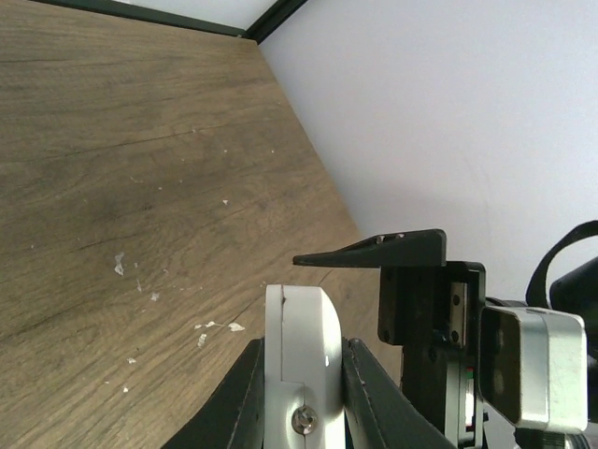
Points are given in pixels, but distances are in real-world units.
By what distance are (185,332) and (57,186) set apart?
181 millimetres

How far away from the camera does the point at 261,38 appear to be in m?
0.768

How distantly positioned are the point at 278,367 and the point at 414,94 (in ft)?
2.306

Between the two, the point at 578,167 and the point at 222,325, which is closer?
the point at 222,325

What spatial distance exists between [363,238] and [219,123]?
1.251ft

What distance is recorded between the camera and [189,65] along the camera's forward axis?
1.766 feet

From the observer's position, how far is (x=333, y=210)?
71.4cm

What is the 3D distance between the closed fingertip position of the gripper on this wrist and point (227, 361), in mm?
330

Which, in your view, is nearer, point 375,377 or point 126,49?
point 375,377

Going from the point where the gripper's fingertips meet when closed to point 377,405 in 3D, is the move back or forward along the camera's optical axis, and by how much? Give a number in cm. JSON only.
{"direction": "back", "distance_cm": 3.5}

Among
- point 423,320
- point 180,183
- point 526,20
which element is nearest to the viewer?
point 423,320

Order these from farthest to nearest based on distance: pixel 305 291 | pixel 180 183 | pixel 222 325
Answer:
pixel 180 183 > pixel 222 325 > pixel 305 291

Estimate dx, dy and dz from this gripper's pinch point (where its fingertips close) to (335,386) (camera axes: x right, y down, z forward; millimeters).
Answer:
(7, 2, -11)

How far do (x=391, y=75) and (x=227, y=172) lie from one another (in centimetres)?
39.3

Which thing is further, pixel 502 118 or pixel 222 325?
pixel 502 118

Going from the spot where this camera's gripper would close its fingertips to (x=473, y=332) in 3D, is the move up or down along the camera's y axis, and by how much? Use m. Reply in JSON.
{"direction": "down", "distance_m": 0.021}

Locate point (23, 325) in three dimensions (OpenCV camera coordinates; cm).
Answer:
(-20.8, 7.2, 26.9)

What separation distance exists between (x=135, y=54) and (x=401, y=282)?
0.440 metres

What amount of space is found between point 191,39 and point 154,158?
25.5 centimetres

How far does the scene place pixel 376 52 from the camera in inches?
27.35

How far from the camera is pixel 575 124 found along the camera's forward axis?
59.7cm

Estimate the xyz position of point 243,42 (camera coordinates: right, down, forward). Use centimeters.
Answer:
(-11.3, -35.2, 69.2)

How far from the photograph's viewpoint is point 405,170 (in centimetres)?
74.1

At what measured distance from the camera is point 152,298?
35.7 cm

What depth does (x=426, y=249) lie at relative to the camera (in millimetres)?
191

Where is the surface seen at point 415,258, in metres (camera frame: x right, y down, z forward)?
(0.059, 0.016, 0.191)

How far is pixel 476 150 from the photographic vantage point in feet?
2.211
